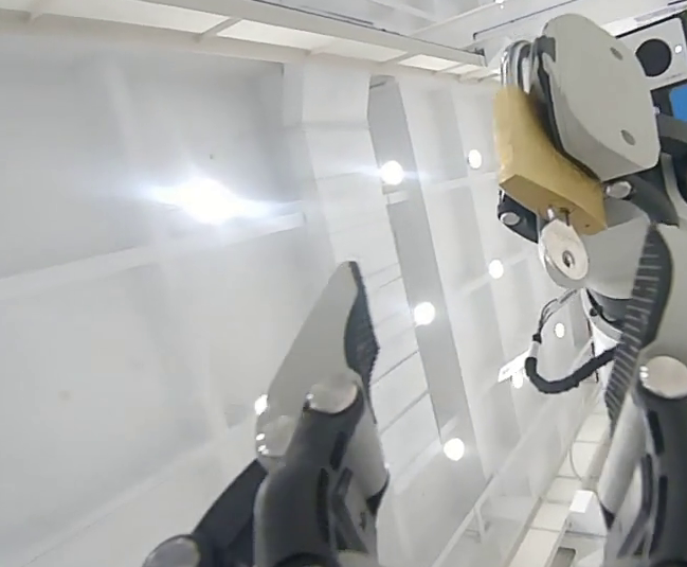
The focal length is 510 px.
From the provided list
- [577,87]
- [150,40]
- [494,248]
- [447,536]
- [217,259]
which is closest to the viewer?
[577,87]

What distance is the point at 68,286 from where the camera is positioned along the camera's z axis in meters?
3.164

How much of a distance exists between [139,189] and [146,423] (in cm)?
142.6

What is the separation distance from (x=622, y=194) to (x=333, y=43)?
397.7cm

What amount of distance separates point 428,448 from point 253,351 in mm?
1848

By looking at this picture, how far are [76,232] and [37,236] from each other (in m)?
0.189

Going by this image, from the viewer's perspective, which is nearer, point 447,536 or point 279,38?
point 279,38

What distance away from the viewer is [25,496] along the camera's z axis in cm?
299.4

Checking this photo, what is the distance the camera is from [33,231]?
3063 millimetres

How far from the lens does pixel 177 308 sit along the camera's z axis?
11.597ft

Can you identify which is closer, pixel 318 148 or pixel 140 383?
pixel 140 383

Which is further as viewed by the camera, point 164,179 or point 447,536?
point 447,536

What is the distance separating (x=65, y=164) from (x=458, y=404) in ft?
11.936

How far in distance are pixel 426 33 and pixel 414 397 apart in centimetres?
336.3

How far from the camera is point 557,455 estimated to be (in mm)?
5632

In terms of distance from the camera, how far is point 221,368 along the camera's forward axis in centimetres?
369.8

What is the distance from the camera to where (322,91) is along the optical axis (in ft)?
13.104

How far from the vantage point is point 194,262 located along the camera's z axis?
358.8 cm

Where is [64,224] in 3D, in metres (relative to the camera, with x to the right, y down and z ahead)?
(-1.516, -0.336, 3.155)

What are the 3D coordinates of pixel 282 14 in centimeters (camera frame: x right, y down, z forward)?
(-39.3, -177.4, 340.2)

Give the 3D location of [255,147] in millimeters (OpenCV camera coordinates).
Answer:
(-599, -984, 3827)

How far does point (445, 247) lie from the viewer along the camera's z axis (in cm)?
486.2

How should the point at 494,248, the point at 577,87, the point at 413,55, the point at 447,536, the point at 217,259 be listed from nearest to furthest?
the point at 577,87, the point at 217,259, the point at 413,55, the point at 447,536, the point at 494,248
